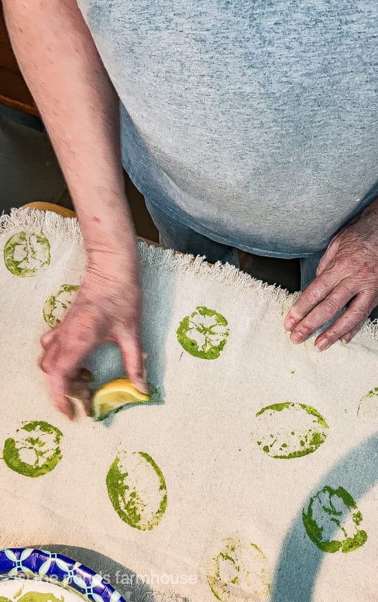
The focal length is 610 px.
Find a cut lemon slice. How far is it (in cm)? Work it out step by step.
Position in the image: (116, 398)
Edges: (92, 407), (137, 390)
Apparent size = sqrt((137 - 92)^2 + (407 - 390)^2) = 48 px
True size: about 5.0 cm
Depth = focal length * true size / apparent size = 610 * 5.0 / 48 = 63.5 cm
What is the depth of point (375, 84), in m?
0.448
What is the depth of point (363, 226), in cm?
66.1
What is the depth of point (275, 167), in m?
0.508
